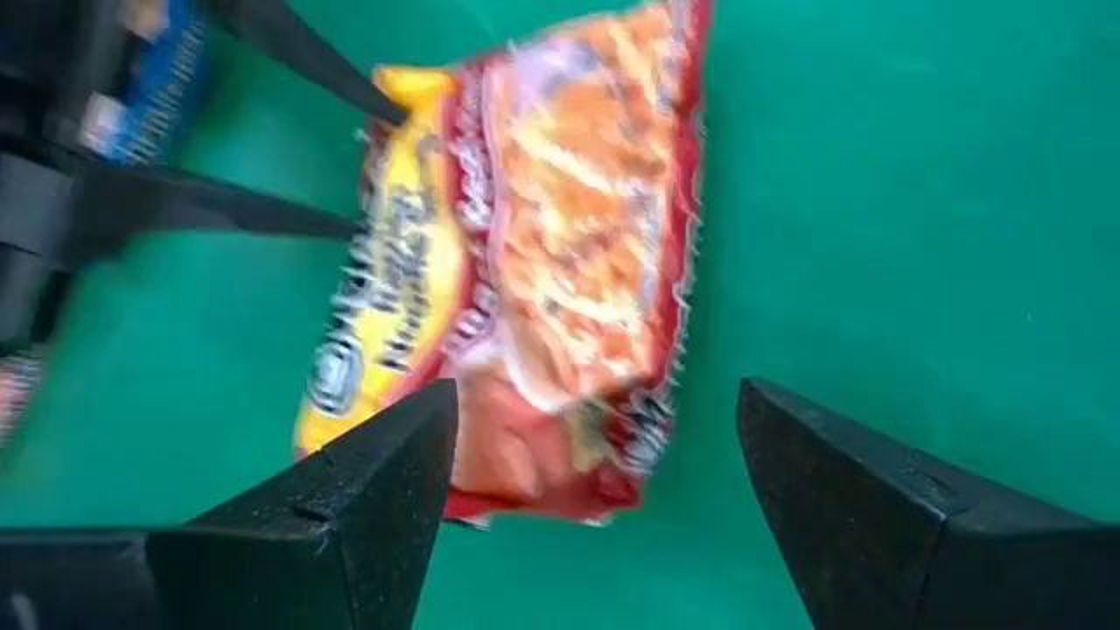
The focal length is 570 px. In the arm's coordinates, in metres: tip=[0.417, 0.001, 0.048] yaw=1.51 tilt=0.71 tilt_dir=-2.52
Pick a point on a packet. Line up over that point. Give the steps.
Packet: pixel (525, 263)
Going straight down, the gripper lands at: (656, 409)
Gap right in the image ≈ -0.026 m
Gap up in the image ≈ 0.033 m
Image right, in the arm's axes = (cos(yaw), sin(yaw)) = (cos(1.51), sin(1.51)) = (0.061, 0.998)
Image up, in the arm's axes = (-sin(yaw), cos(yaw)) = (-0.998, 0.061)
Move = gap right × image right + gap up × image up = -0.026 × (0.061, 0.998) + 0.033 × (-0.998, 0.061) = (-0.035, -0.024) m
New position = tip + move = (0.417, 0.001) + (-0.035, -0.024) = (0.382, -0.023) m
Length of the move = √((-0.035)² + (-0.024)²) = 0.042 m
Lined up to begin with (within 0.02 m)? 0.042 ≥ 0.02, so no
